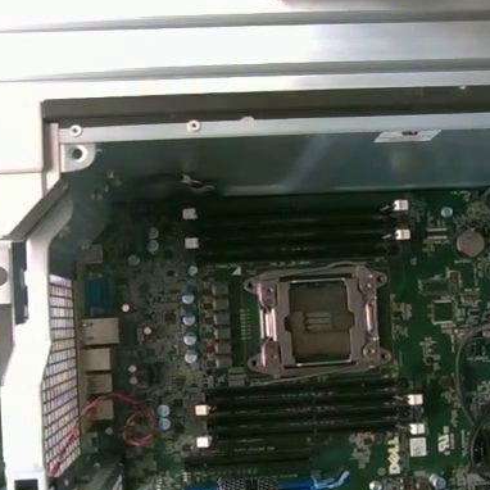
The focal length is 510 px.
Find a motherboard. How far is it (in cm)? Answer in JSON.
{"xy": [271, 337], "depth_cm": 35.6}
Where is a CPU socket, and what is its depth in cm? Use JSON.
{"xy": [320, 312], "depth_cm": 36.0}
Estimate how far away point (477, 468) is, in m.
0.358
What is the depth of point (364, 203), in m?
0.362
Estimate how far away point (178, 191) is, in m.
0.341
